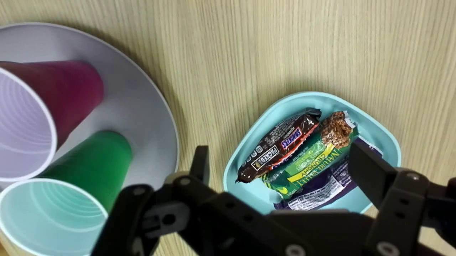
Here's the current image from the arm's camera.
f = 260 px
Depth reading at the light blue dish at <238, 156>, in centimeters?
32.3 cm from the camera.
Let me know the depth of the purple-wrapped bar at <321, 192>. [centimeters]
It's about 31.9 cm away.
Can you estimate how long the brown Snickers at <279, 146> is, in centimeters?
It comes to about 12.5 cm.
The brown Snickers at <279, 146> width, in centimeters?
It measures about 3.7 cm.
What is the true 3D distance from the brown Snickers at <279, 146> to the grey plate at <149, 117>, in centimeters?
roughly 15.5 cm
